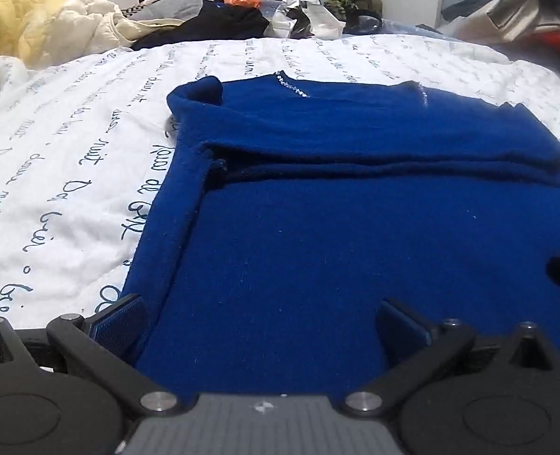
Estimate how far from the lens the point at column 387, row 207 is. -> The distance between the lens and the point at column 387, row 207 is 206mm.
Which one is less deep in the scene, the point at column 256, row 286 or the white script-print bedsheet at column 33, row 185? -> The point at column 256, row 286 and the white script-print bedsheet at column 33, row 185 differ in depth, and the closer of them is the point at column 256, row 286.
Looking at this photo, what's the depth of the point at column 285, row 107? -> The z-distance from the camera to the point at column 285, row 107 is 326mm.
